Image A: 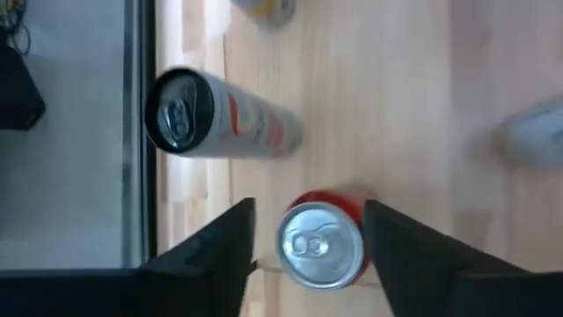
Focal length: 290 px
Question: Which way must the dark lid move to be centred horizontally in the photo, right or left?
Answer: right

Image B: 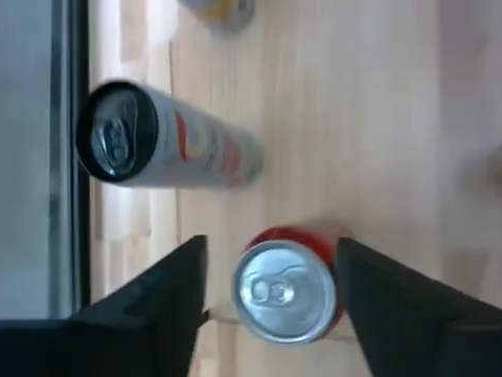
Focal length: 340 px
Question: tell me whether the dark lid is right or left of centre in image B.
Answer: left

